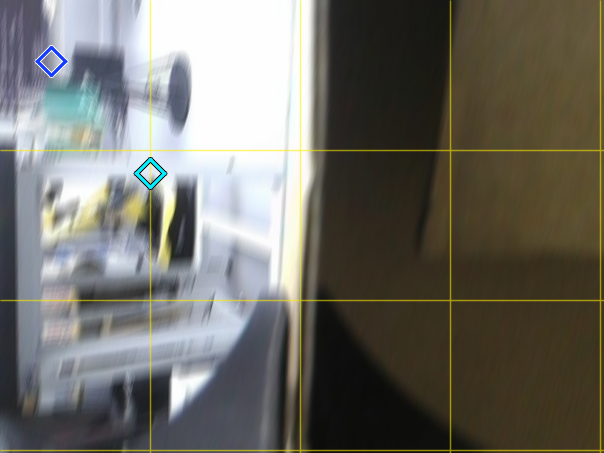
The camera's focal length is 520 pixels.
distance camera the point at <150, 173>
5.5 feet
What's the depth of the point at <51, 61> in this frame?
13.6 feet
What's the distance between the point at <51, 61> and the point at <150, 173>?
10.3 feet
